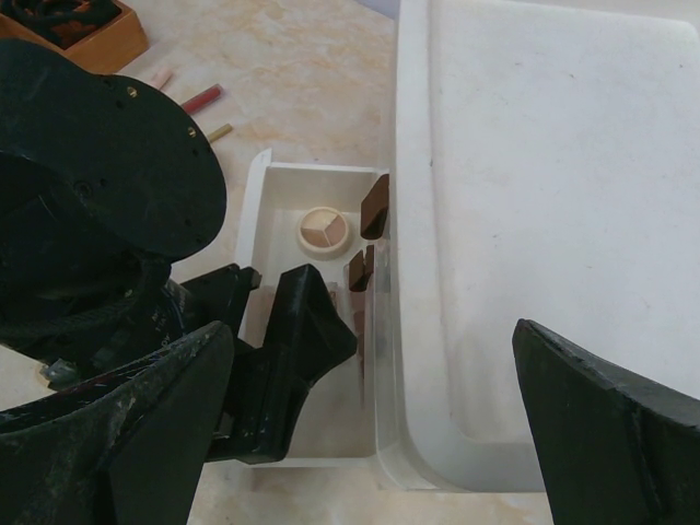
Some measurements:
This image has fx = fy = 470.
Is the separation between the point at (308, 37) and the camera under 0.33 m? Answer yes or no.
No

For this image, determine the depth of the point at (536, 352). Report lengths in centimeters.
Approx. 12.5 cm

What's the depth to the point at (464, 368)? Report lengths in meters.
Approx. 0.174 m

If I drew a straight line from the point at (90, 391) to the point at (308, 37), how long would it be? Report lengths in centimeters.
Approx. 57.8 cm

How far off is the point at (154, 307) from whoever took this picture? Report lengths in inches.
Approx. 8.1 in

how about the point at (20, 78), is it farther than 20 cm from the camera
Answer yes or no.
No

